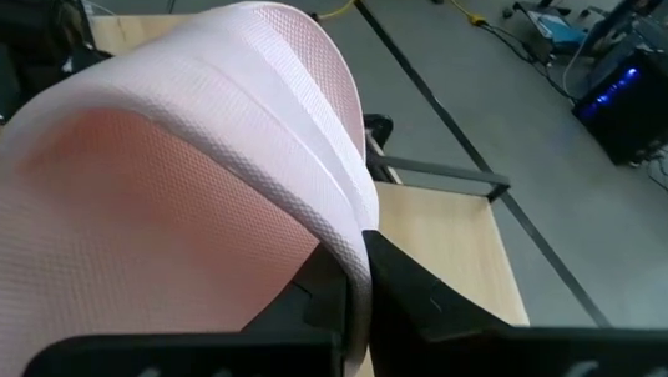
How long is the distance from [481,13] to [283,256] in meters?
3.327

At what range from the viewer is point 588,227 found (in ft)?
6.752

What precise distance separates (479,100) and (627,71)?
84.4 cm

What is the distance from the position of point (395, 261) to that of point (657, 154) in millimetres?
3119

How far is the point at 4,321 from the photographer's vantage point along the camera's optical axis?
111mm

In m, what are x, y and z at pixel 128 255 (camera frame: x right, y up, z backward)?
(-0.066, -0.022, -0.128)

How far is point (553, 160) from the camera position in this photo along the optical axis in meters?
2.275

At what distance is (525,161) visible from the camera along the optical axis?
7.163 ft

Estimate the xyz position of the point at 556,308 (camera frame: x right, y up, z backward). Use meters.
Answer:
(0.913, -0.495, -1.703)

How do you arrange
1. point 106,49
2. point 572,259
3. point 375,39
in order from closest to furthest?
point 106,49
point 572,259
point 375,39

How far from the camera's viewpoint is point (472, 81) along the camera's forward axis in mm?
2449

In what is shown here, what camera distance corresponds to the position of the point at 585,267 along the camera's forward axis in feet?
6.226

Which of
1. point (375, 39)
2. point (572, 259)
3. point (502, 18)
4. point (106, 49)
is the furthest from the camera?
point (502, 18)

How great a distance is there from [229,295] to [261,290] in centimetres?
1.1

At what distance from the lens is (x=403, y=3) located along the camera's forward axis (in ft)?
8.889

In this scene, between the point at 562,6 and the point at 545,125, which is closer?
the point at 545,125

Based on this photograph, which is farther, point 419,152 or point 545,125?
point 545,125

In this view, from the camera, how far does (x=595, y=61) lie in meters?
2.863

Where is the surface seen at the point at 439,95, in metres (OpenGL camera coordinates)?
(0.581, 0.516, -2.253)

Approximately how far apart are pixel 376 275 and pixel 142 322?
8.7cm

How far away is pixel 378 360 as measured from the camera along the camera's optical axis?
0.084 metres

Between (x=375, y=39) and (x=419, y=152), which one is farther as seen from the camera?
(x=375, y=39)

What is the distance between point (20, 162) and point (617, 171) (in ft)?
9.489
